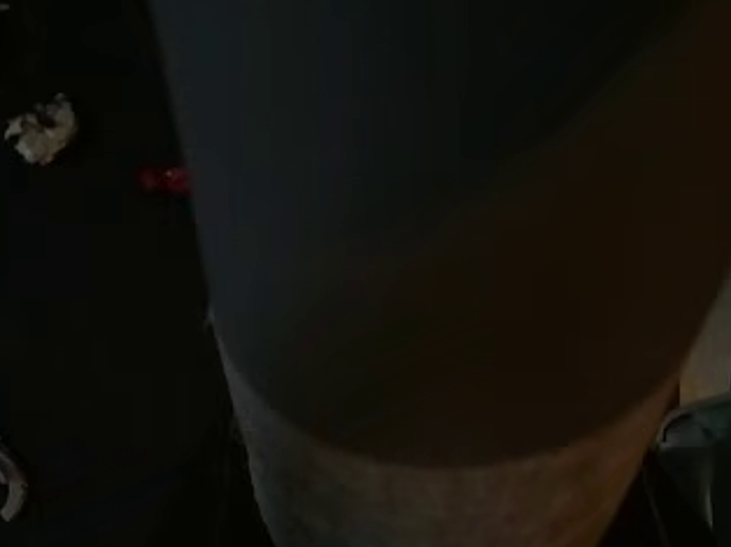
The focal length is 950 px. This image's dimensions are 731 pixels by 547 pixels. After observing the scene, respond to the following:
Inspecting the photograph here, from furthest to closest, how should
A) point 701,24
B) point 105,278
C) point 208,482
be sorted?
point 105,278 → point 208,482 → point 701,24

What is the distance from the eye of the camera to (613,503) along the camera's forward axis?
6.3 centimetres

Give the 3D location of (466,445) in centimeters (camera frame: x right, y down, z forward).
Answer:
(0.6, 1.0, 5.7)

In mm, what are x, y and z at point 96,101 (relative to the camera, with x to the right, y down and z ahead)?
(-176, -112, 615)

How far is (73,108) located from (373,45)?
0.611 meters

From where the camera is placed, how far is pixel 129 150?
615 mm

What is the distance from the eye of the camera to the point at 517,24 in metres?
0.041

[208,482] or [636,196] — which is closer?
[636,196]

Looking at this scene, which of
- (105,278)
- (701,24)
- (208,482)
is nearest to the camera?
(701,24)

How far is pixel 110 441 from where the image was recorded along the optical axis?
62.7 centimetres

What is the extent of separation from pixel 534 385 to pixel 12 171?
0.628 meters

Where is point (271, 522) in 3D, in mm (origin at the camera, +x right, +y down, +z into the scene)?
(-7, 18, 68)

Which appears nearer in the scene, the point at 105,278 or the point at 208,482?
the point at 208,482

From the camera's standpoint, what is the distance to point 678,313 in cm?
5.4

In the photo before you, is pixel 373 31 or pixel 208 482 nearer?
pixel 373 31

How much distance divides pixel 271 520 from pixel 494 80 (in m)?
0.038

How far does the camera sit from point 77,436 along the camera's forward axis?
0.630 metres

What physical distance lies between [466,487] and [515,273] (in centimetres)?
1.6

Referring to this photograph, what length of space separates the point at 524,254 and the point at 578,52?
0.035 feet

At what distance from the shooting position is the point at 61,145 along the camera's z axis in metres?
0.608

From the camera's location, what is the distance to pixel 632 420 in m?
0.059

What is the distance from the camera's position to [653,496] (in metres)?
0.073

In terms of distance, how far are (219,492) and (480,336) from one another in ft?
0.101
